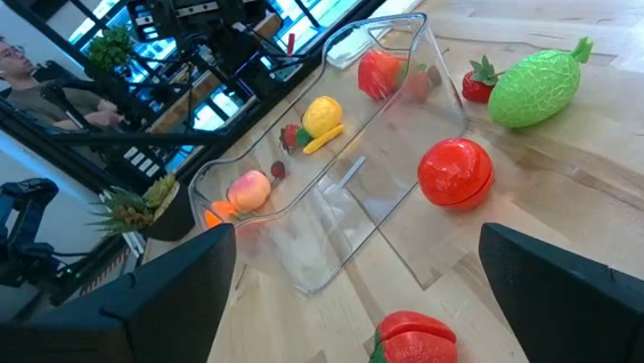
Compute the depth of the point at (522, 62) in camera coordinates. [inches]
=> 10.8 in or so.
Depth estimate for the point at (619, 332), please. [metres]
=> 0.062 m or so.
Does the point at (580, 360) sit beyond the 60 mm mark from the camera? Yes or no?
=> yes
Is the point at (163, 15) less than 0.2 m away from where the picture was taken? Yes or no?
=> no
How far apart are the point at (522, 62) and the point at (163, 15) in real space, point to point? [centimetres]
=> Around 44.5 cm.
